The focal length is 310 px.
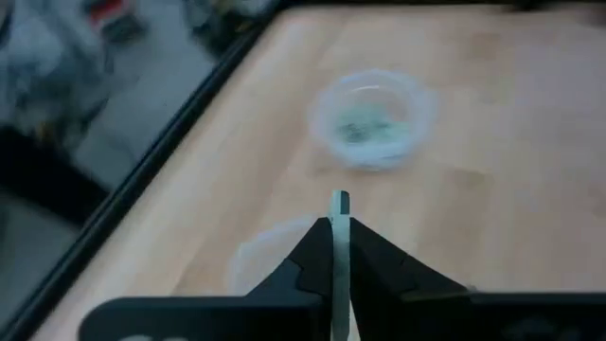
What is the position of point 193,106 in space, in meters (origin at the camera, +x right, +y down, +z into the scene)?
(-0.149, -0.089, 0.408)

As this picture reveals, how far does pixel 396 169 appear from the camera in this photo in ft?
0.963

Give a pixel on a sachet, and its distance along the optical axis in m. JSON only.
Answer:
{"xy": [338, 217], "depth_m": 0.102}

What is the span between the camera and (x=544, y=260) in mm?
219

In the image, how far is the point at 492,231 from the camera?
0.785 ft

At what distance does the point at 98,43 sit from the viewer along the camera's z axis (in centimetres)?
255.6

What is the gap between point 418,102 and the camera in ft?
0.879

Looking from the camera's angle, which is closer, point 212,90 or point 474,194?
point 474,194

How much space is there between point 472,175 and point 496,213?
0.039 meters

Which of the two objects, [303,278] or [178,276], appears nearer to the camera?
[303,278]

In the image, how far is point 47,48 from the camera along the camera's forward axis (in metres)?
2.441

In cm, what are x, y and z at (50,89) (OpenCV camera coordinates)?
(-194.9, -64.2, 231.9)

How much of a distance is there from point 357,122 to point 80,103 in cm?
265.6

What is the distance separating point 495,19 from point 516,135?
192 millimetres

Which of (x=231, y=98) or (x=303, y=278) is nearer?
(x=303, y=278)

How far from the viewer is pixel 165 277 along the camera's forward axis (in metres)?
0.287

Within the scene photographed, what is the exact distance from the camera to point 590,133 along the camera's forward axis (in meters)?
0.266

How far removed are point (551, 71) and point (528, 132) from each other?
3.51 inches
